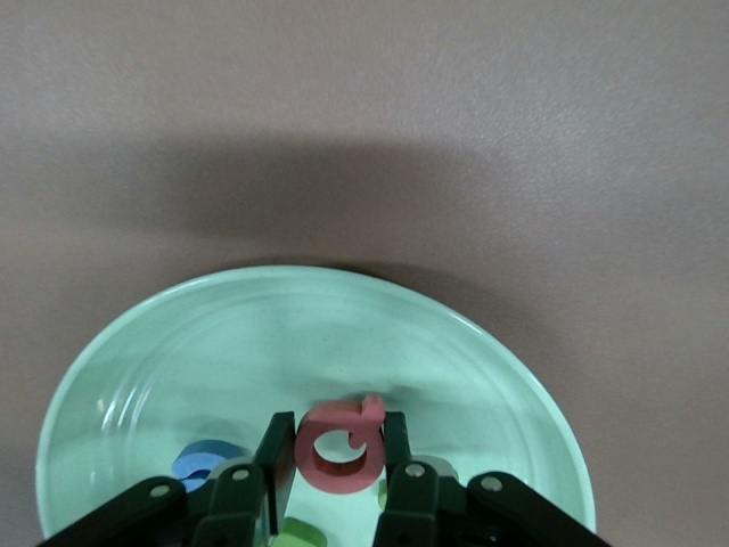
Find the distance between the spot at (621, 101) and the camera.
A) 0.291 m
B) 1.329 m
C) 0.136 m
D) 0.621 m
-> C
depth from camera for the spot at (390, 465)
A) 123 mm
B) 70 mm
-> A
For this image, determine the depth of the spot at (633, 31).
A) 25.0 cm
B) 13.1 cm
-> B
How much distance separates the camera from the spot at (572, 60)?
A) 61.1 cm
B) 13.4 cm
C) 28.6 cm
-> B
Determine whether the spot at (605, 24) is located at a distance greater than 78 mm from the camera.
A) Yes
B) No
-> A
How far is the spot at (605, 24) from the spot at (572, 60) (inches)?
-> 0.5 in
